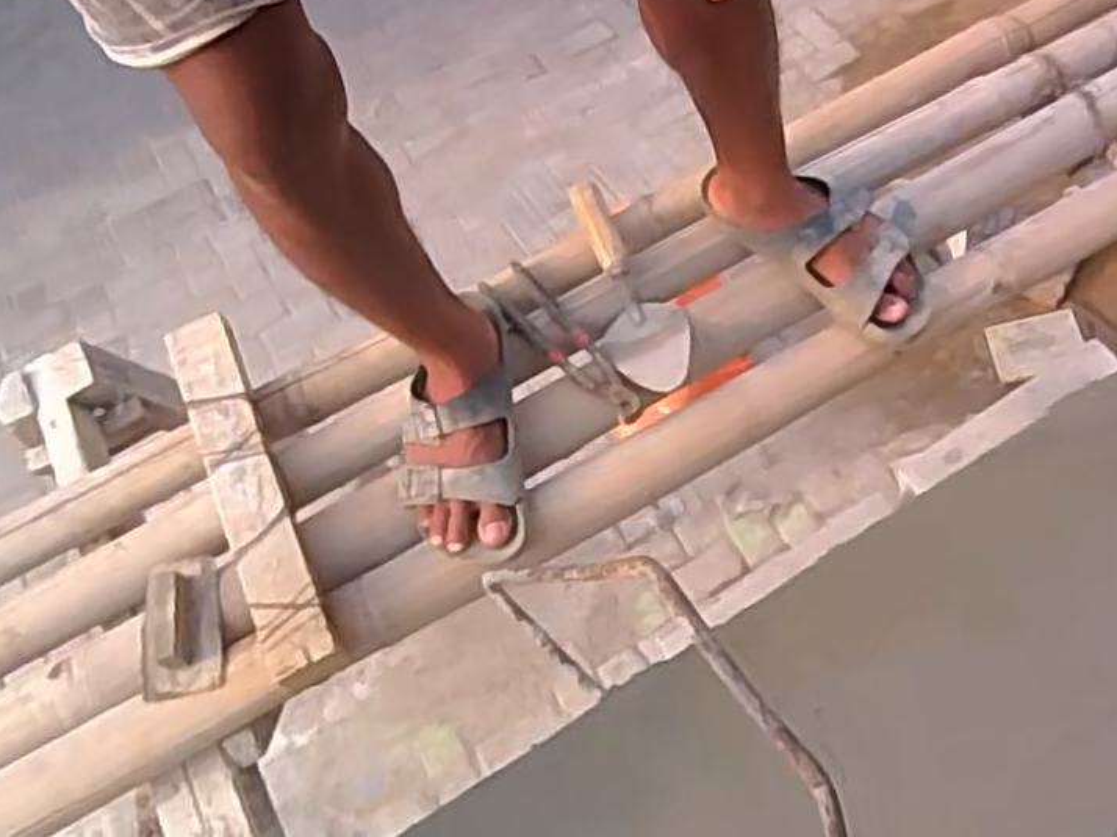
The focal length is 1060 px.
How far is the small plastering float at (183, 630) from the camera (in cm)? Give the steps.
Opposite edges: (177, 562), (184, 696)
Real size ≈ 11.6 cm
Apparent size = sqrt((184 - 177)^2 + (696 - 562)^2) = 134 px
Distance = focal length * real size / apparent size = 1060 * 11.6 / 134 = 91.8 cm
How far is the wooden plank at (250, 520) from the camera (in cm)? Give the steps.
Opposite edges: (190, 324), (306, 670)
Real size ≈ 33.0 cm
Apparent size = sqrt((306 - 190)^2 + (670 - 324)^2) = 365 px
Distance = focal length * real size / apparent size = 1060 * 33.0 / 365 = 95.8 cm
